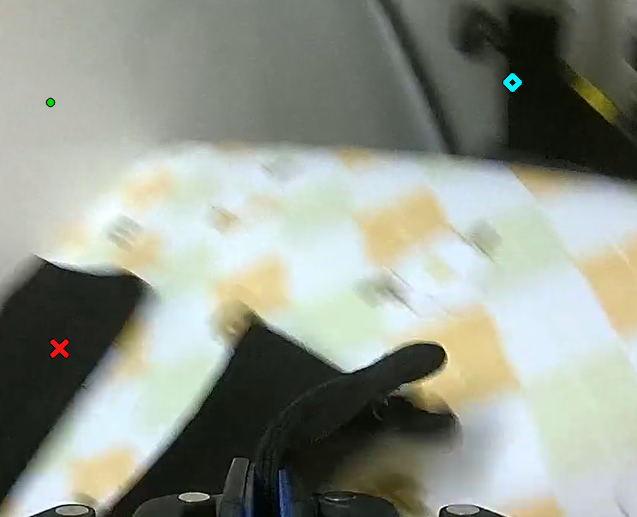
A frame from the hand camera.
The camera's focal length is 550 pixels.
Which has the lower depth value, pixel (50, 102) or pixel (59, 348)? pixel (59, 348)
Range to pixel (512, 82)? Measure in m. 0.473 metres
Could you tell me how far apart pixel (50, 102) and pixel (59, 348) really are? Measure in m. 0.273 metres
